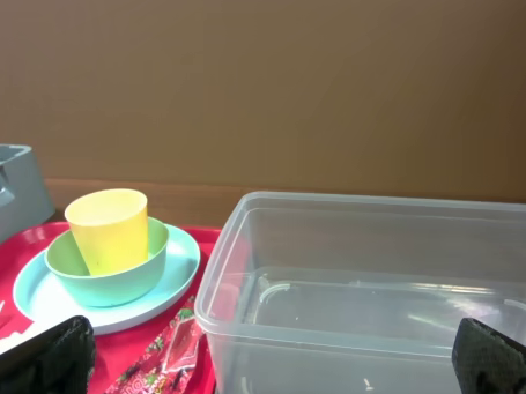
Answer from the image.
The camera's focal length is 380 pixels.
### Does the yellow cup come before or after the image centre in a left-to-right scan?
Before

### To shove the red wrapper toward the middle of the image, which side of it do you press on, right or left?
Left

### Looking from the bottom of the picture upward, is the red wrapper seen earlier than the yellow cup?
Yes

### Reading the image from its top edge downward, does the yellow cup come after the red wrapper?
No

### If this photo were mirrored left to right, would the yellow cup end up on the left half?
No

